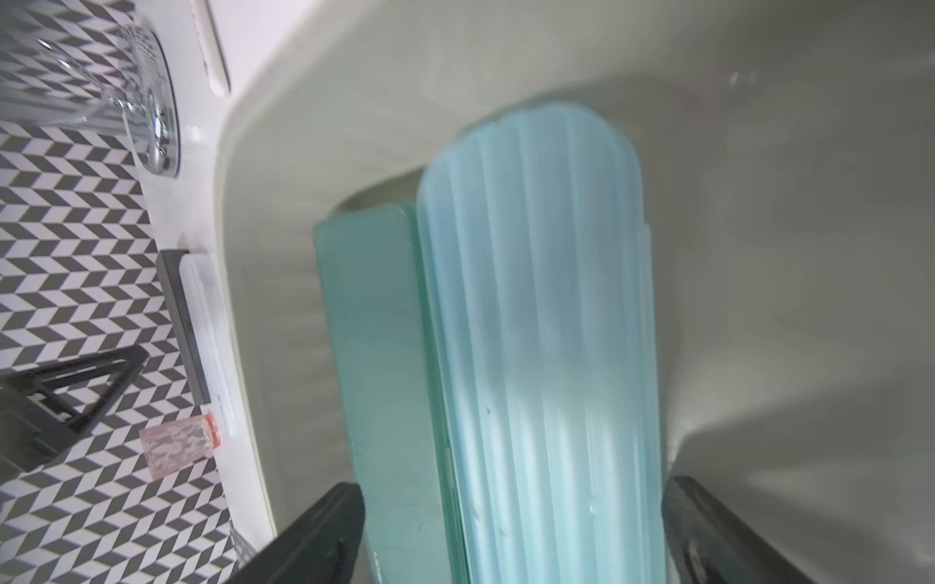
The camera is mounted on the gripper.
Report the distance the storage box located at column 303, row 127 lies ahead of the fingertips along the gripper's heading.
4.9cm
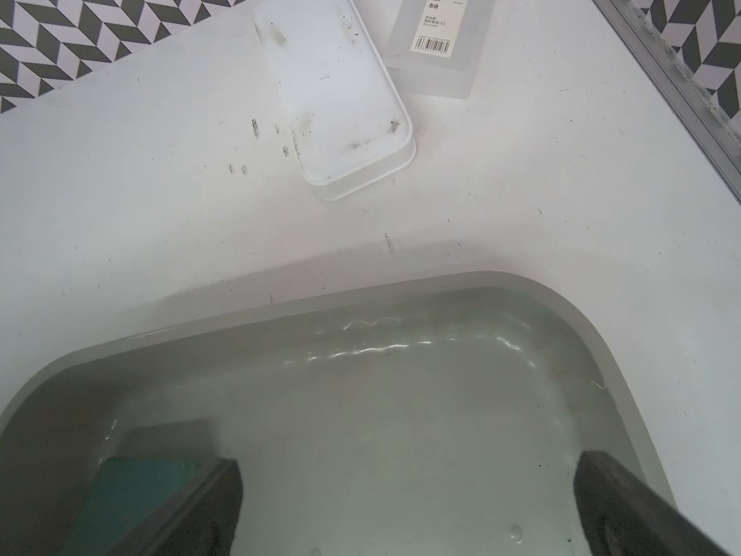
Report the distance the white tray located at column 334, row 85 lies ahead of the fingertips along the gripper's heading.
24.9cm
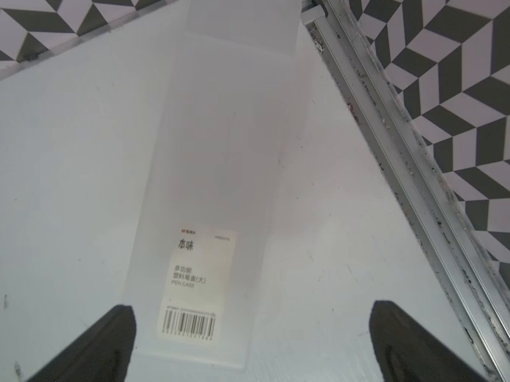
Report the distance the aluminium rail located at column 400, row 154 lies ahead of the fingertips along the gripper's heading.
15.5cm
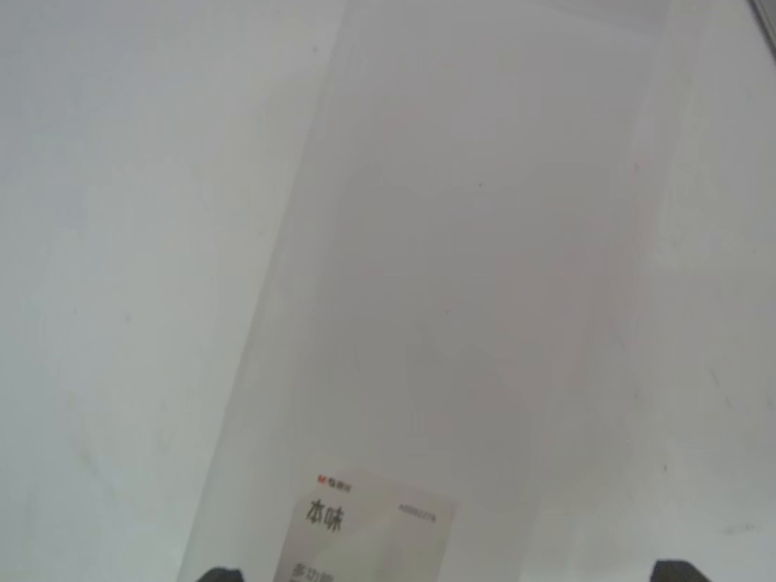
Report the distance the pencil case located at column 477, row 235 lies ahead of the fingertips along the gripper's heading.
6.3cm
